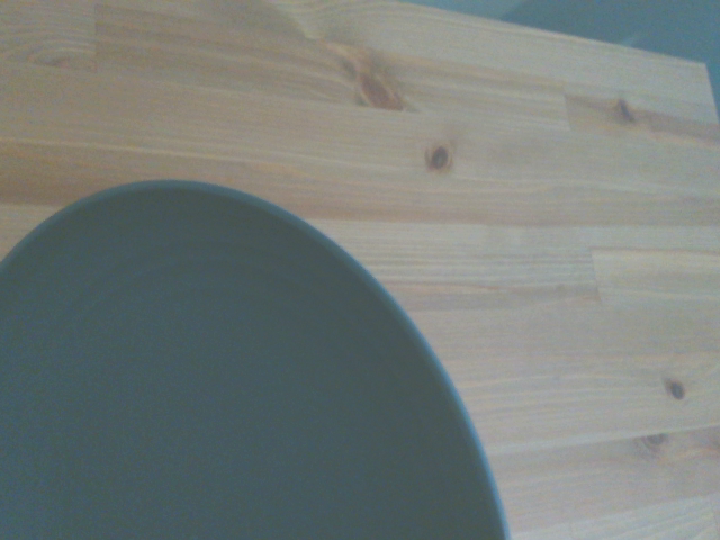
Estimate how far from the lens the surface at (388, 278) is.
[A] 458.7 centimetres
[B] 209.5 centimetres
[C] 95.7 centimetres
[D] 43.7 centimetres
[D]
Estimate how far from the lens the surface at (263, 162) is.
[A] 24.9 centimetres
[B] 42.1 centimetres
[B]
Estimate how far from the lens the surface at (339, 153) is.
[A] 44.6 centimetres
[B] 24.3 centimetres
[A]
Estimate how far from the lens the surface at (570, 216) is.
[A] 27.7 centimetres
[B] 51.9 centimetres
[B]
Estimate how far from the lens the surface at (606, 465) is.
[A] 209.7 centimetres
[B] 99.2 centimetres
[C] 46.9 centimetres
[C]
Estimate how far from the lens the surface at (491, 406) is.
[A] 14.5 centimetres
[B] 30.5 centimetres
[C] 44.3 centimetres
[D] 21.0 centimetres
[C]
